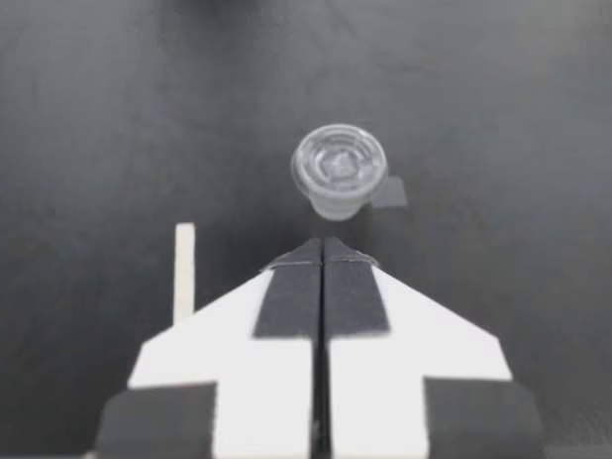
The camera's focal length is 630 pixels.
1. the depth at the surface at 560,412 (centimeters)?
Close to 28 cm.
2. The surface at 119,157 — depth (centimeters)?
34 cm from the camera.
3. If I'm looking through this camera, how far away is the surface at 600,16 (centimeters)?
Approximately 40 cm.
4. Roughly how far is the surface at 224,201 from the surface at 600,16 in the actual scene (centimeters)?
~27 cm
